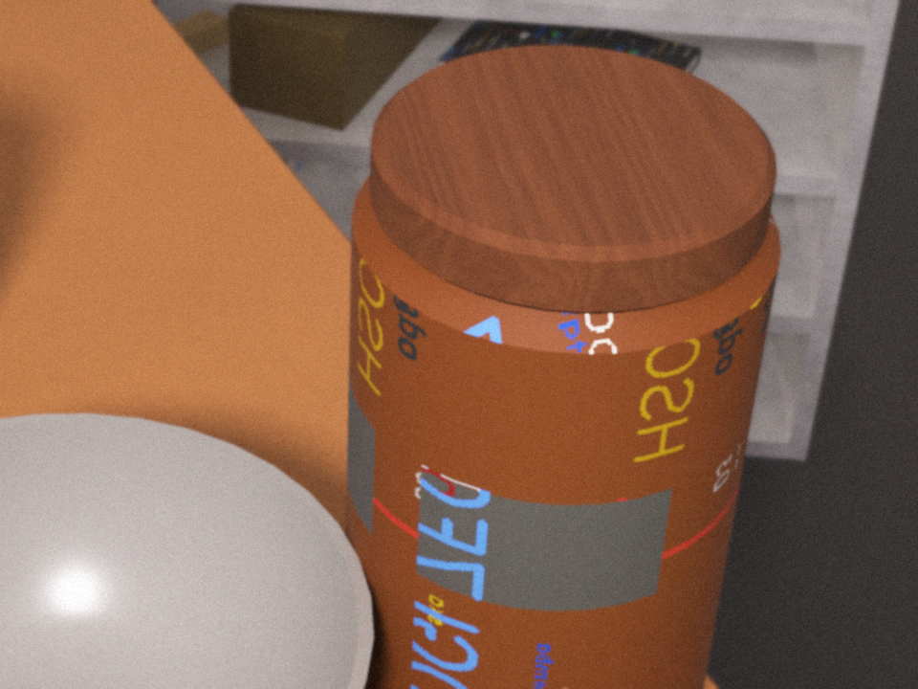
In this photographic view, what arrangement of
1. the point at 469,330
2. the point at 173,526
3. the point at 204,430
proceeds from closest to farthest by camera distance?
the point at 469,330 → the point at 173,526 → the point at 204,430

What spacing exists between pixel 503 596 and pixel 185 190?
281 millimetres

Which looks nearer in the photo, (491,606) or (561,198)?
(561,198)

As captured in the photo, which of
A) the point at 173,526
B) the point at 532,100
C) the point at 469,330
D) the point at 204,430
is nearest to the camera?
the point at 469,330

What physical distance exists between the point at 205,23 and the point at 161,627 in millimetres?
1261

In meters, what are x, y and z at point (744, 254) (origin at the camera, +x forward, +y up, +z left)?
(0.364, 0.017, -0.053)

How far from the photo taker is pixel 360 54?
5.142 feet

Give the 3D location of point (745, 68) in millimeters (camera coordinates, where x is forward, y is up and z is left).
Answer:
(1694, 240, -249)

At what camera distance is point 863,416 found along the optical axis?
1.782 metres

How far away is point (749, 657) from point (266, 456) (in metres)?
1.060

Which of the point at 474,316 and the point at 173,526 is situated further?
the point at 173,526

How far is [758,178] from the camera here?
14.46 inches

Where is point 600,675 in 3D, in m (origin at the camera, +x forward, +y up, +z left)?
(0.407, -0.069, -0.029)

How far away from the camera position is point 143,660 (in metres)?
0.458

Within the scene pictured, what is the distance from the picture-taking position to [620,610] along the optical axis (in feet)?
1.300

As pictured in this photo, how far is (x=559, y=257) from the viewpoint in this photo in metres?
0.346

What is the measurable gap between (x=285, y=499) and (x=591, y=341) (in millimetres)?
111

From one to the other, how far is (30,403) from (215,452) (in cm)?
11.7

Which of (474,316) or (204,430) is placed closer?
(474,316)

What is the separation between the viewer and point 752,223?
0.361 meters

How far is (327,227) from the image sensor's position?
62.2 centimetres

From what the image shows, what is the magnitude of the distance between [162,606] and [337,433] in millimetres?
96

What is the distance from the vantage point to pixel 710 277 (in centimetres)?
35.9
